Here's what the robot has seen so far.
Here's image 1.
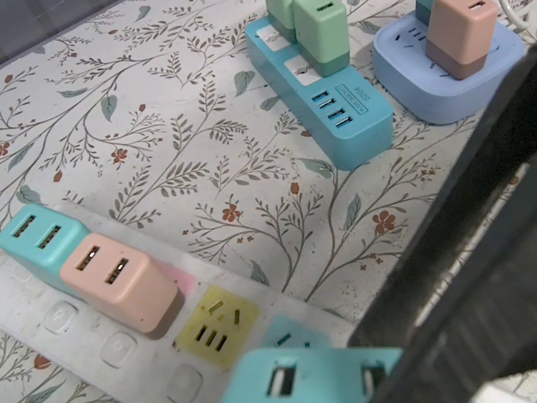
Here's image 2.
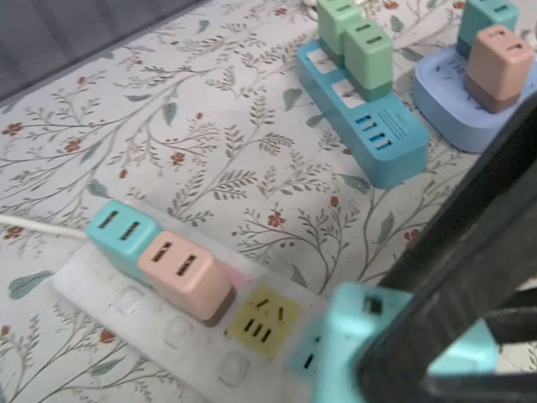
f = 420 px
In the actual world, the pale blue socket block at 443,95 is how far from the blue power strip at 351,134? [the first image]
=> approx. 7.3 centimetres
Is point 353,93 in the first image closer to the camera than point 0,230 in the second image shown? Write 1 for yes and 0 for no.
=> 1
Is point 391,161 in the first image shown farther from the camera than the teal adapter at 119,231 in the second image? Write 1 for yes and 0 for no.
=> 1
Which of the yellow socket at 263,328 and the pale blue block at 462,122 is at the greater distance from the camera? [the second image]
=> the pale blue block
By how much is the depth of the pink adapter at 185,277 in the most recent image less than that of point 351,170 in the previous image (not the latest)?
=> 7.5 centimetres
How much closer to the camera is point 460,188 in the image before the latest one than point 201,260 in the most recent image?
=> 14.5 centimetres
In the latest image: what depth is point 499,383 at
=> approx. 8.1 centimetres
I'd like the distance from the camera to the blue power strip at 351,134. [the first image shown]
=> approx. 28.3 centimetres
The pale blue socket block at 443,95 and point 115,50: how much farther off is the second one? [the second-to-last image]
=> approx. 15.6 centimetres
